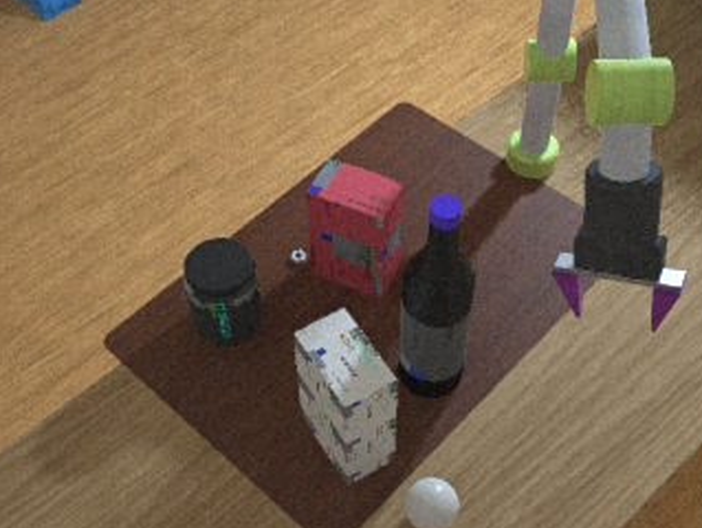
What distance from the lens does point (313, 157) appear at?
7.416ft

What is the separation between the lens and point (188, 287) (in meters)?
1.128

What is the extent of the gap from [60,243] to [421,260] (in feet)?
4.372

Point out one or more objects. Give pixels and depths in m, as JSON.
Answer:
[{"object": "box", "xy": [346, 394], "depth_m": 0.951}, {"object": "jar", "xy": [223, 291], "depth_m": 1.104}, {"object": "bottle", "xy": [436, 306], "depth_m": 0.999}, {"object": "ball", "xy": [432, 504], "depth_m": 1.011}]

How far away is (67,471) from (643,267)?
0.667 metres

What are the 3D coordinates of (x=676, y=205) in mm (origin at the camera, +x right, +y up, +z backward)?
(435, 78, -1322)

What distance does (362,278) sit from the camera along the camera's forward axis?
3.994 feet

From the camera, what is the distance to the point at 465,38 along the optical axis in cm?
250.4

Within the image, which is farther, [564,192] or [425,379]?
[564,192]

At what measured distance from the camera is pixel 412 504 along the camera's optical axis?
1020 mm

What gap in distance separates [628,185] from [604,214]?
3.3 centimetres

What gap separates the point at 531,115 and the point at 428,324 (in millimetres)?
396

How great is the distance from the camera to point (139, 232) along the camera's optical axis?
2.132 metres

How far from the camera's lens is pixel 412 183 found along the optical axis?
4.439ft

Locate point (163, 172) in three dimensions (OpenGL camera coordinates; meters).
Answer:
(-0.433, 0.211, -2.239)

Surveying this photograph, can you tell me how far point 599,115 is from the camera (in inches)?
30.08
